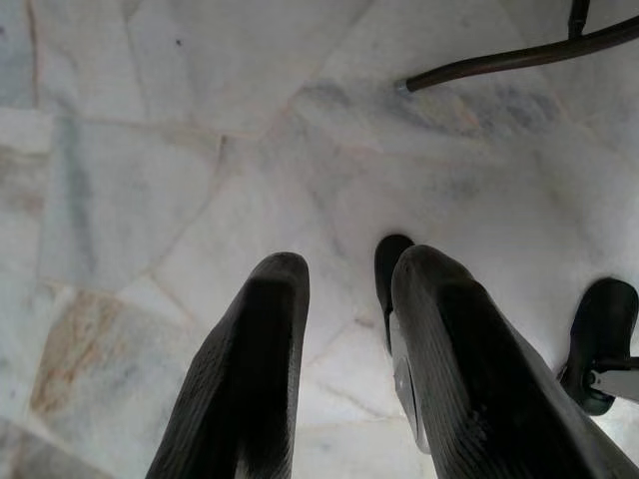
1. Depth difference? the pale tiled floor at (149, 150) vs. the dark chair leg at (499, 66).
9.1 inches
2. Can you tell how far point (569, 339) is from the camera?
24.2 inches
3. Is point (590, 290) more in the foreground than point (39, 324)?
Yes
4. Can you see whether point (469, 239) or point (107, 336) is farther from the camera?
Point (107, 336)
